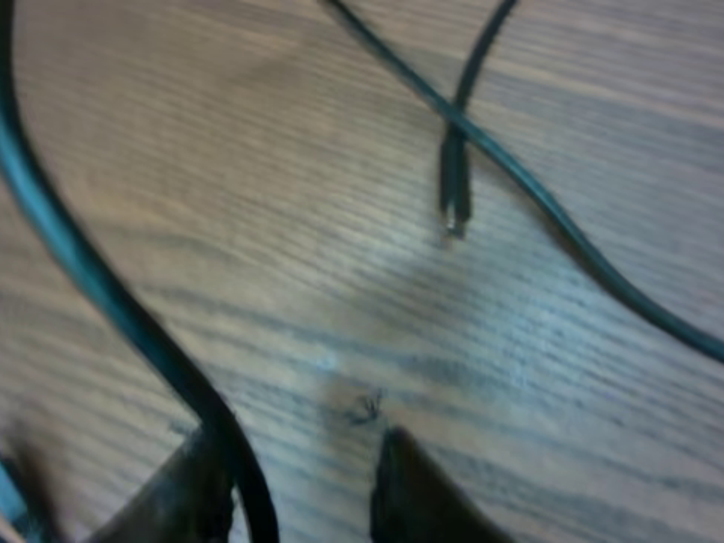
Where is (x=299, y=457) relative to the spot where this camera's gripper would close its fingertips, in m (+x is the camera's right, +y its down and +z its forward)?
(-0.010, 0.024, 0.059)

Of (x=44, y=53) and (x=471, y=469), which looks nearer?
(x=471, y=469)

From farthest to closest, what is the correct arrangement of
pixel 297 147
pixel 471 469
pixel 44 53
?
pixel 44 53 > pixel 297 147 > pixel 471 469

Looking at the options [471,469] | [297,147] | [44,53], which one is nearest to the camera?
[471,469]

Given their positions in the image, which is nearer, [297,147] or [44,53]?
[297,147]

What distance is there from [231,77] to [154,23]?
4.5 centimetres

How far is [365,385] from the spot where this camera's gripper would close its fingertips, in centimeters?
6.1

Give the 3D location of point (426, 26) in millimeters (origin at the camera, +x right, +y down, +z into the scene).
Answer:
(22, -86, 173)

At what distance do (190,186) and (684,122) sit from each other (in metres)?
0.161

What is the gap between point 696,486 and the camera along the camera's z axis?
140 millimetres

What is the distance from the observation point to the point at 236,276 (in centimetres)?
16.6

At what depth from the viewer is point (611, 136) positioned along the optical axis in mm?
158

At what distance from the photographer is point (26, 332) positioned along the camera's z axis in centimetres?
17.3

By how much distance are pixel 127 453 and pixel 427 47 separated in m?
0.174

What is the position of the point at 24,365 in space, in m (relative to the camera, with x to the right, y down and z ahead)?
(-0.127, 0.036, 0.171)

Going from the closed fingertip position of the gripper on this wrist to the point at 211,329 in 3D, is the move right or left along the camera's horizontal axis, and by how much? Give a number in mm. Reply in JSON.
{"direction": "left", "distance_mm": 42}

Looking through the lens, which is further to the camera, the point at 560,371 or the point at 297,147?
the point at 297,147

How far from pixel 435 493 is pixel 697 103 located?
0.497ft

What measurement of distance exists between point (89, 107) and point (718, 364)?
23.1 centimetres

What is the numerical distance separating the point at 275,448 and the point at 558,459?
0.084m

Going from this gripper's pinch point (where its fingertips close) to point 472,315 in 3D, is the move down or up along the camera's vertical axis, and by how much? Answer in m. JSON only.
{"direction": "up", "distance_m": 0.021}

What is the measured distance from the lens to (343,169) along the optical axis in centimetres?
16.8

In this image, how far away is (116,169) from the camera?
0.180m

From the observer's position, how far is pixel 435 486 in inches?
2.70

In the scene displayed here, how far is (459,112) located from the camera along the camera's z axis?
0.165 meters

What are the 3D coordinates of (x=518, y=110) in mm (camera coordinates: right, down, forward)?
(50, -52, 164)

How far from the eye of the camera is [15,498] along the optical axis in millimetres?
158
